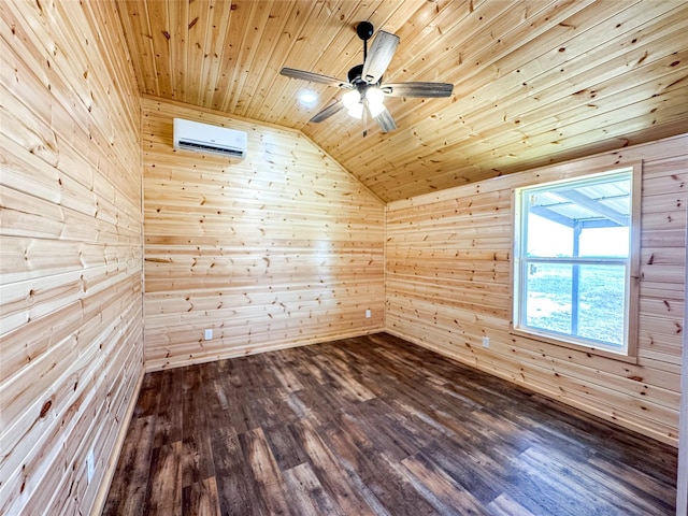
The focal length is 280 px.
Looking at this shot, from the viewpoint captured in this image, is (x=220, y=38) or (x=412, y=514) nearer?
(x=412, y=514)

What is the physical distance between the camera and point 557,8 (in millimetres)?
1632

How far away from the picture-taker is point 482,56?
2053mm

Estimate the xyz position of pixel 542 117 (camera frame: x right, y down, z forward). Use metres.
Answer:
(1.64, -1.16, 2.31)

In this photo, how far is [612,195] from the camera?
97.4 inches

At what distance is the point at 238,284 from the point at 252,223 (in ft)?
2.77

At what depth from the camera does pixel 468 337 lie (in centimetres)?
352

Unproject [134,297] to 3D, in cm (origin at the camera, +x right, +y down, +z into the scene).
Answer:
(-203, 38, 271)

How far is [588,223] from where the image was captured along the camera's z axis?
2631 millimetres

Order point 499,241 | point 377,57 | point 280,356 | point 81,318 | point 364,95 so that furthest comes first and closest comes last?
1. point 280,356
2. point 499,241
3. point 364,95
4. point 377,57
5. point 81,318

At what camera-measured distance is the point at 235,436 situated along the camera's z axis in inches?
84.3

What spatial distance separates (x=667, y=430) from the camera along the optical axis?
207 cm

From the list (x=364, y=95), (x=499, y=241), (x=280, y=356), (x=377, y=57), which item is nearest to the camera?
(x=377, y=57)

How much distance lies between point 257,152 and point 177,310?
7.43 feet

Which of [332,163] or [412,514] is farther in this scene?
[332,163]

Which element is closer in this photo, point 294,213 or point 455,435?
point 455,435

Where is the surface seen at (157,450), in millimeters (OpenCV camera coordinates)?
(-1324, 1370, 1983)

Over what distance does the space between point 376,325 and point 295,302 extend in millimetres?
1591

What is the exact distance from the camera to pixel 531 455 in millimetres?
1951

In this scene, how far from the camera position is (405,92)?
6.59ft

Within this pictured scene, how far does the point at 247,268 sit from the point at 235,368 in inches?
49.6

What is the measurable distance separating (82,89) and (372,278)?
4063 millimetres

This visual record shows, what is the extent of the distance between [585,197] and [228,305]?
4131 millimetres
